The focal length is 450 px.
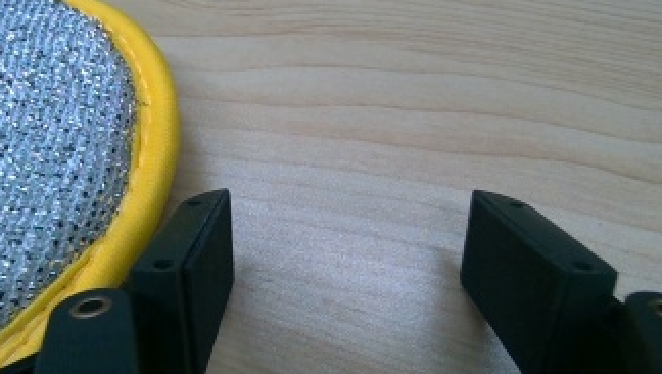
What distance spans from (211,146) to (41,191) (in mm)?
49

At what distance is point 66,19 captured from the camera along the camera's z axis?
112 millimetres

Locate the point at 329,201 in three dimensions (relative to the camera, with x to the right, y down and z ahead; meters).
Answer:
(0.000, 0.004, 0.118)

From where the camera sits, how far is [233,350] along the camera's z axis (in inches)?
3.88

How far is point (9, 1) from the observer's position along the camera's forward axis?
113 millimetres

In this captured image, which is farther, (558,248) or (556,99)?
(556,99)

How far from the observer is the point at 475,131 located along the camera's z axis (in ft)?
0.43

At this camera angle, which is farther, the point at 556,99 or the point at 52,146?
the point at 556,99

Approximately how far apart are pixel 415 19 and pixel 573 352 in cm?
12.1

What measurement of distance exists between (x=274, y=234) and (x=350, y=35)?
0.08 meters

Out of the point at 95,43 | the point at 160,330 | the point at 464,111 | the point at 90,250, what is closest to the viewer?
the point at 160,330

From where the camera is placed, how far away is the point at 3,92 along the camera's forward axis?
0.320ft

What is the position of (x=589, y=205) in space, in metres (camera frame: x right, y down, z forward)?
(0.068, 0.005, 0.119)

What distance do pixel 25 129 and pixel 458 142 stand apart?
108 mm

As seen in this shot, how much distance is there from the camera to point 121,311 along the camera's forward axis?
5.8 centimetres

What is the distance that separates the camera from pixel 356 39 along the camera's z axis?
0.493ft

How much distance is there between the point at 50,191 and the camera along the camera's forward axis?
8.6cm

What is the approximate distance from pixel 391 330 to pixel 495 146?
61 millimetres

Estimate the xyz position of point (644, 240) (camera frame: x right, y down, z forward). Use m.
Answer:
(0.079, 0.014, 0.115)

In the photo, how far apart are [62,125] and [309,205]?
0.198 feet

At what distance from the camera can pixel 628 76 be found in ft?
0.47

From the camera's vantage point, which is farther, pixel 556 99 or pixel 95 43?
pixel 556 99

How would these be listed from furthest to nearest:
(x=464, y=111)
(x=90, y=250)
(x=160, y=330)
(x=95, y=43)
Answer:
(x=464, y=111), (x=95, y=43), (x=90, y=250), (x=160, y=330)
